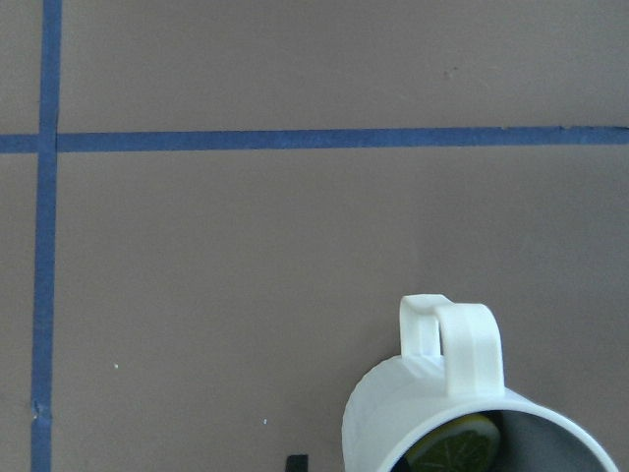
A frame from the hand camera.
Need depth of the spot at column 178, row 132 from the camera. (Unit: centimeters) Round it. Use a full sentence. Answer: The camera is separated from the spot at column 178, row 132 by 23cm.
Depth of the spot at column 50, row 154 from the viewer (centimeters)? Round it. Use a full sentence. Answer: The spot at column 50, row 154 lies at roughly 23cm from the camera.
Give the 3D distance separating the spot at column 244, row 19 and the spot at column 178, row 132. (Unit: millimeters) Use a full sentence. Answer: The spot at column 244, row 19 and the spot at column 178, row 132 are 69mm apart.
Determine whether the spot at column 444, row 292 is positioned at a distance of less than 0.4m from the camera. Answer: Yes.
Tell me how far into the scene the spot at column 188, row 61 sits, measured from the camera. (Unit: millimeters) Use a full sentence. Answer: Looking through the camera, the spot at column 188, row 61 is about 237mm away.
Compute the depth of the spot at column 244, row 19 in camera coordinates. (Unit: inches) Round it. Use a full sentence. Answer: The depth of the spot at column 244, row 19 is 9in.
